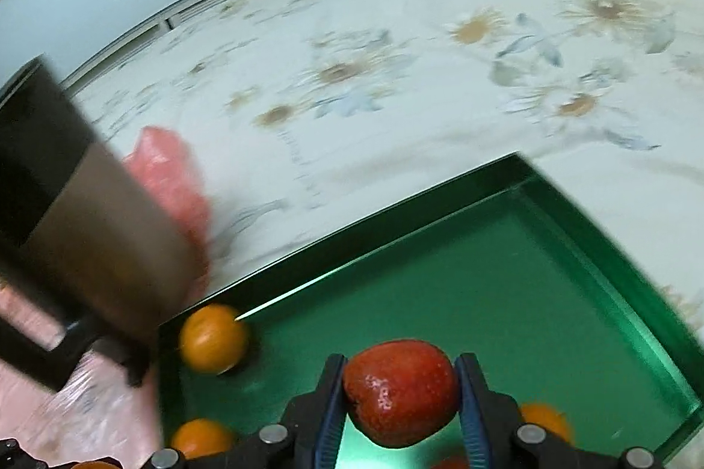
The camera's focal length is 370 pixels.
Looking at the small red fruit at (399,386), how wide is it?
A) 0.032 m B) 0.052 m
A
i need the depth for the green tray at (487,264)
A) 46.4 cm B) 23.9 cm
B
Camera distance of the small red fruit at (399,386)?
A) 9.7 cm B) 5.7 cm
A
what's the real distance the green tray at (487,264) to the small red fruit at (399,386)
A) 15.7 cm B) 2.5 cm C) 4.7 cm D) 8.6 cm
A
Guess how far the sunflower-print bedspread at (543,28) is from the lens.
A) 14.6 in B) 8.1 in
A
